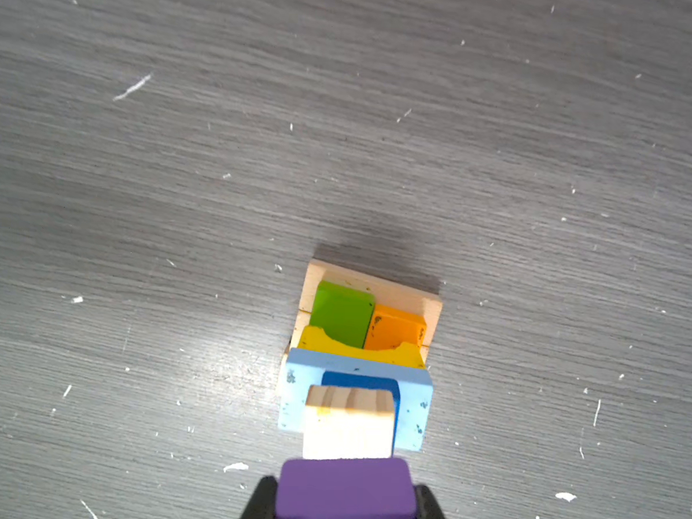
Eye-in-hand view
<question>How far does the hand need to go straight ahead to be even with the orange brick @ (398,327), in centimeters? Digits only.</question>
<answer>10.4</answer>
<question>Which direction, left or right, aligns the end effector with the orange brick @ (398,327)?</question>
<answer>right</answer>
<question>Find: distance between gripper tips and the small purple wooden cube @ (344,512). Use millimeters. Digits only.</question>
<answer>21</answer>
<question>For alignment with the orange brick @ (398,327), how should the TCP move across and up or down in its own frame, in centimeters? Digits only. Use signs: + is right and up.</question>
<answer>2.3, -2.1</answer>
